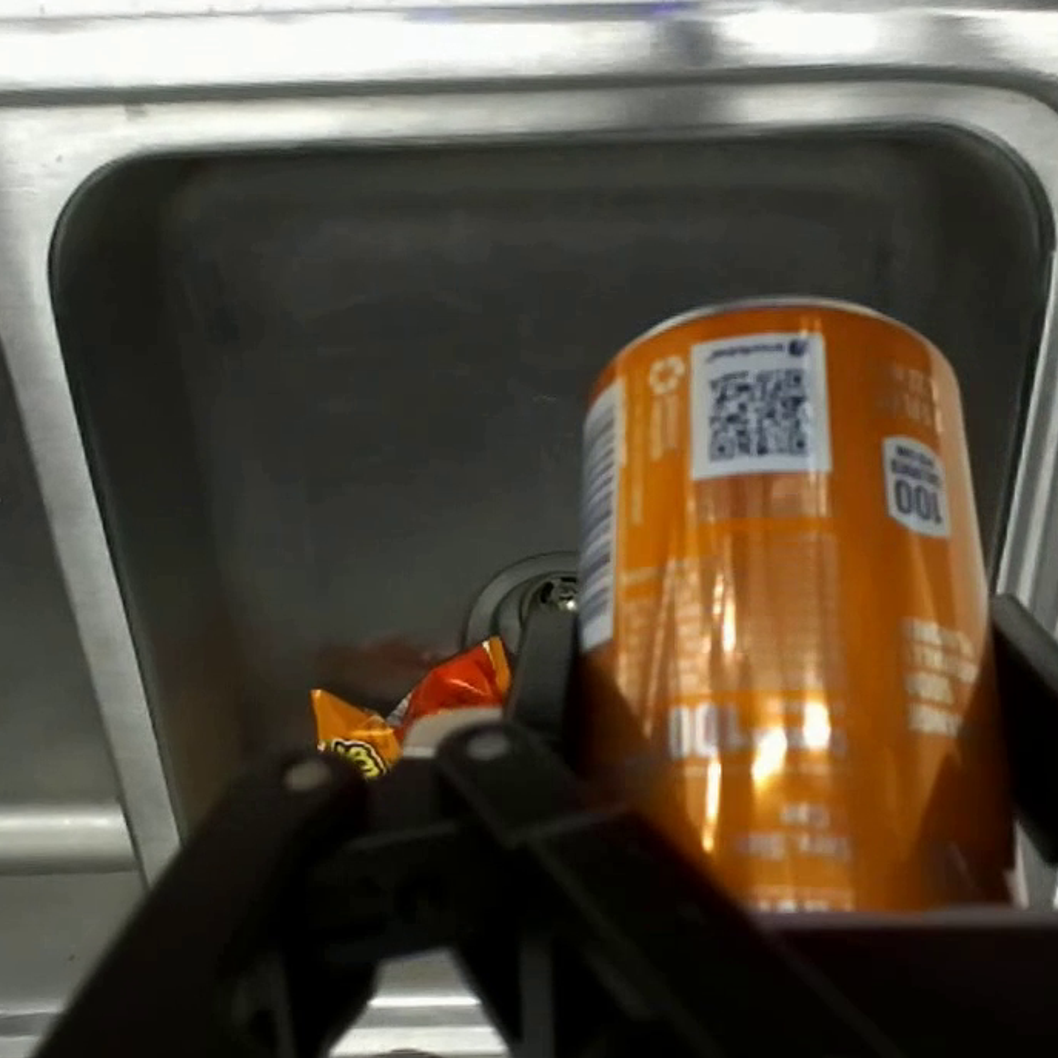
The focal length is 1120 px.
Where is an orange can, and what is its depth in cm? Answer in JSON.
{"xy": [787, 679], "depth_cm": 13.0}
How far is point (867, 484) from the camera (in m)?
0.142
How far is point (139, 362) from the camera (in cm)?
46.6
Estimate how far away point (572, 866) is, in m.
0.093
